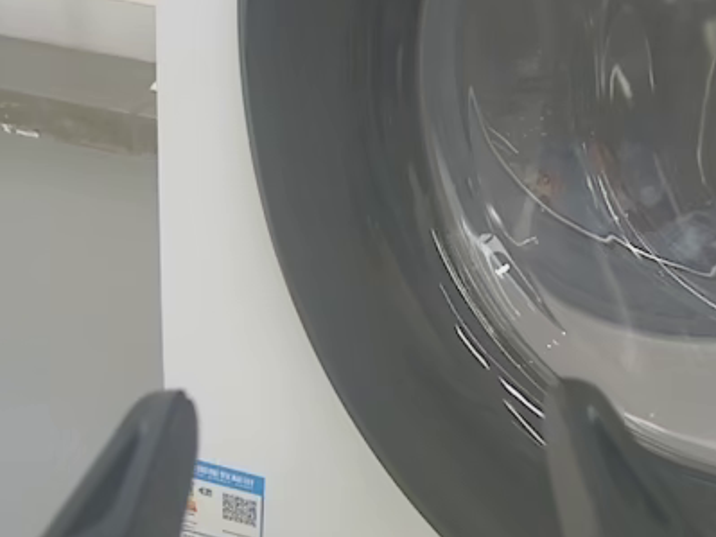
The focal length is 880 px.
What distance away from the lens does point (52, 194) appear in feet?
4.13

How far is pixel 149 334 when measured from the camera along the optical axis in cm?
98.8

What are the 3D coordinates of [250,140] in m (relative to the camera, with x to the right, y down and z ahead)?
(-0.055, -0.067, 0.469)

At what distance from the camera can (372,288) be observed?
1.579 ft

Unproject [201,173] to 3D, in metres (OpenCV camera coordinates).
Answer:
(-0.087, -0.054, 0.510)

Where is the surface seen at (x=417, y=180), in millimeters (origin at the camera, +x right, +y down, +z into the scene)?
(34, -46, 463)

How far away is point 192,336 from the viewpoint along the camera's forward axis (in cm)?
56.4

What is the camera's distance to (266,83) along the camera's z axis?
44.4cm

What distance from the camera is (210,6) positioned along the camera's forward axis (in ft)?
1.52

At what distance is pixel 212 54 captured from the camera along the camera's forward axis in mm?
475

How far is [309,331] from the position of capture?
1.691 ft

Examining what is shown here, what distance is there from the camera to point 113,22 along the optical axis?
147.6 centimetres
